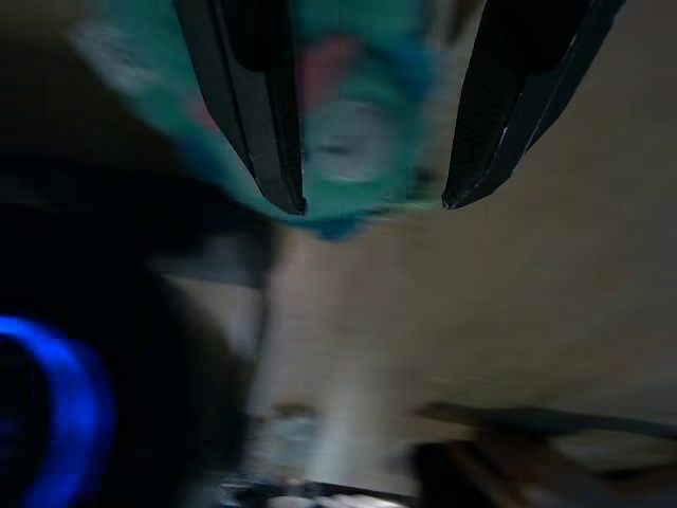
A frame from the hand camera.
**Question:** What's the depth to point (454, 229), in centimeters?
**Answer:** Maybe 19.8 centimeters.

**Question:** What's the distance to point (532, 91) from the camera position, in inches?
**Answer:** 2.8 inches from the camera.

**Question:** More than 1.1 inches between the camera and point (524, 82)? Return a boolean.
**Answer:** true

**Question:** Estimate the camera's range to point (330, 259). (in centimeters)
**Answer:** The depth is 22.7 centimeters.

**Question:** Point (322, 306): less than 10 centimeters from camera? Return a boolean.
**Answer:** false

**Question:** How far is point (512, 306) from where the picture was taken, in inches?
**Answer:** 9.7 inches, roughly.

